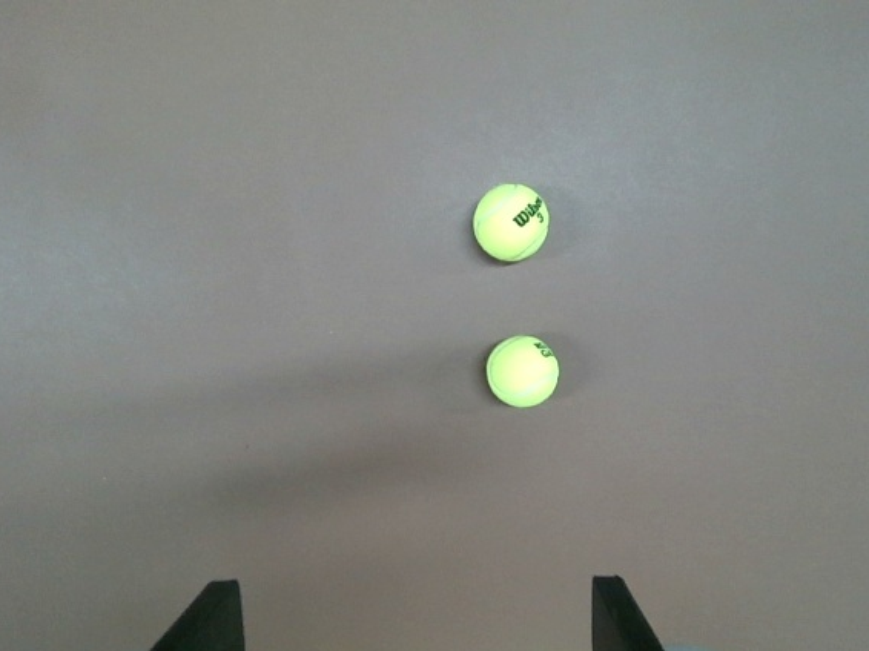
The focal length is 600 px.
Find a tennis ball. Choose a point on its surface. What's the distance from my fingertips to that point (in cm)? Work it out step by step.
Where the fingertips would meet: at (417, 587), depth ≈ 16.4 cm
Tennis ball: at (512, 214), depth ≈ 51.1 cm
Forward = object depth − fingertip depth = 51.1 − 16.4 = 34.7 cm
Right of the fingertips ≈ 5.8 cm
Down from the fingertips ≈ -19.4 cm
Straight-line distance = √(forward² + right² + down²) = √(34.7² + 5.8² + (-19.4)²) = 40.2 cm
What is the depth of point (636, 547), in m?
0.63
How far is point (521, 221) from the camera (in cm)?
51.1
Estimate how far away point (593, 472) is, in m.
0.62
